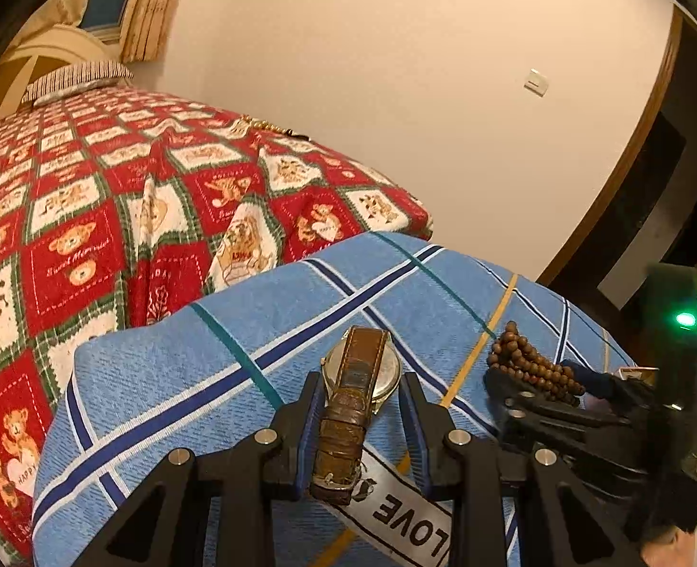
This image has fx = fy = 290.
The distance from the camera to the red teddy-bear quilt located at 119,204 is 17.7 cm.
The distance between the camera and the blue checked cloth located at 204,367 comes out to 10.6 cm.
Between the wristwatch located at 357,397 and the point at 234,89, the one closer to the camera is the wristwatch located at 357,397.
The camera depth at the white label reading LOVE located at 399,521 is 9.5 cm.
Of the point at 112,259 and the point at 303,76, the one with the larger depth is the point at 303,76.
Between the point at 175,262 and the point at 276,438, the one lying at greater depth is the point at 175,262.
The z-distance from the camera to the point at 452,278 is 23.2 cm.
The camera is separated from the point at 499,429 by 14.9 cm.
